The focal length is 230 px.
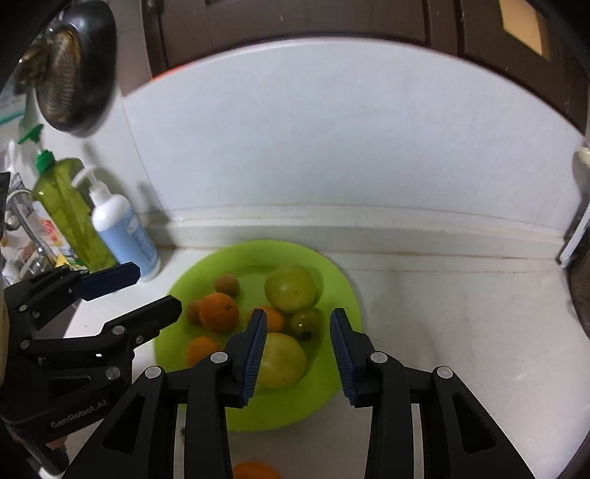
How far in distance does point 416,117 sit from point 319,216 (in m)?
0.159

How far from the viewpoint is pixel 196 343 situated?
18.2 cm

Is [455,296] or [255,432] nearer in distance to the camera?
[255,432]

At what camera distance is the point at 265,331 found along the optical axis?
10.9 cm

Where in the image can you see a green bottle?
(74, 214)

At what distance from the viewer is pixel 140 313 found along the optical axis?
96 millimetres

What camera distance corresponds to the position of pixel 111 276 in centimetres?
12.5

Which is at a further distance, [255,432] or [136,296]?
[136,296]

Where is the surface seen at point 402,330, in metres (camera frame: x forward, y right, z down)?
(0.209, 0.108, 0.080)

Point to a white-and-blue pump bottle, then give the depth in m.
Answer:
(124, 232), 0.223 m

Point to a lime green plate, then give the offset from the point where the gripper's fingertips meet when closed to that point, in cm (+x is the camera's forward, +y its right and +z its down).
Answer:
[343, 295], offset (9.5, 4.5, 0.6)

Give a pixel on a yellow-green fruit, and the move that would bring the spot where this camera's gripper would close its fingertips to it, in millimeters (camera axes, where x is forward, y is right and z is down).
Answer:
(282, 360), offset (25, -12, 42)

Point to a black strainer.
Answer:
(74, 70)

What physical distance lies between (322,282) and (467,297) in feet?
0.610

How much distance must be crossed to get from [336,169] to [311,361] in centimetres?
19.3

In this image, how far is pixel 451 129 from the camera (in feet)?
0.548

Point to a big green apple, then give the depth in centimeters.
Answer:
(290,287), 20.4 centimeters

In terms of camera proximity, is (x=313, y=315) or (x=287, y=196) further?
(x=287, y=196)

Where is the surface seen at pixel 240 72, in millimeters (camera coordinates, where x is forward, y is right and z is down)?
(159, -54, -171)

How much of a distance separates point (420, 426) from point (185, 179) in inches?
14.84

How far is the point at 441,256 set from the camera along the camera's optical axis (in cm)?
26.9

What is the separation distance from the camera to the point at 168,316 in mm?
117

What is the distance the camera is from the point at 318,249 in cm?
29.4
